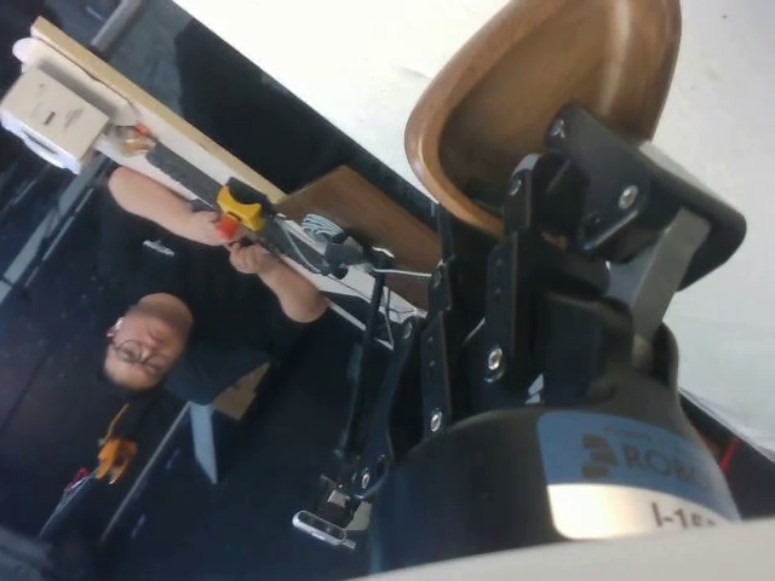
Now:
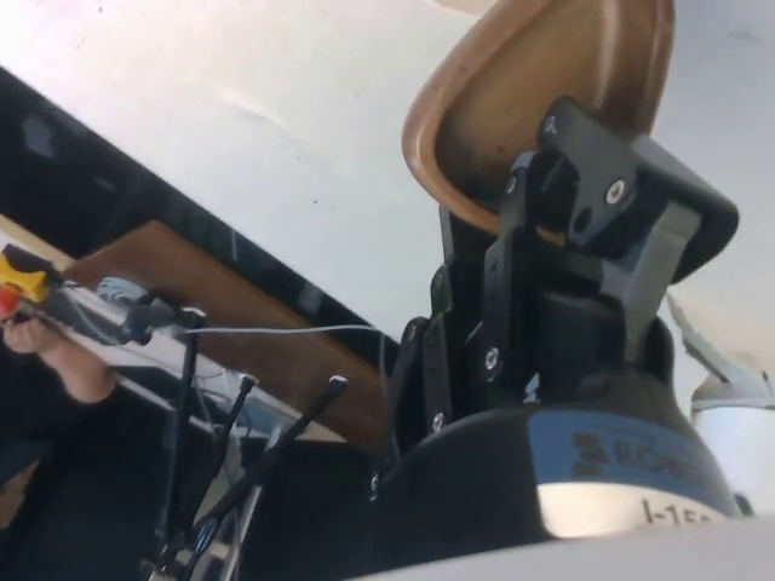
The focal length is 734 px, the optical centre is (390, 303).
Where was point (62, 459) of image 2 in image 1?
[287, 365]
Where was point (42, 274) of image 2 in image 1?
[258, 206]
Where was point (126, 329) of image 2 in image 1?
[325, 263]
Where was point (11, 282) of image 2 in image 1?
[232, 212]
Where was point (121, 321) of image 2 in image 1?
[322, 254]
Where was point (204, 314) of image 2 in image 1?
[392, 255]
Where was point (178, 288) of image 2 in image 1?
[369, 229]
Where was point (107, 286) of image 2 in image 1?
[309, 222]
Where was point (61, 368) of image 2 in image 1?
[277, 289]
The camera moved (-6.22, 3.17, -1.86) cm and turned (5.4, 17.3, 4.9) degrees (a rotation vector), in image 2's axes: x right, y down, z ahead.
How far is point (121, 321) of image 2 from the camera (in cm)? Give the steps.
In image 1: (322, 254)
Lens distortion: small
Corrected for the turn = (322, 254) rotated by (-5.4, -17.3, -4.9) degrees = (84, 339)
Shift in x = 84 − 121 = -37 px
Pixels from centre = 84 − 390 = -306 px
Depth = (focal length × move right − pixels from centre × move ahead) ÷ shift = (734 × (-6.22) − (-306) × (-1.86)) ÷ (-37) = (-4565.48 − 569.16) ÷ (-37) = -5134.64 ÷ (-37) = 138.8 cm
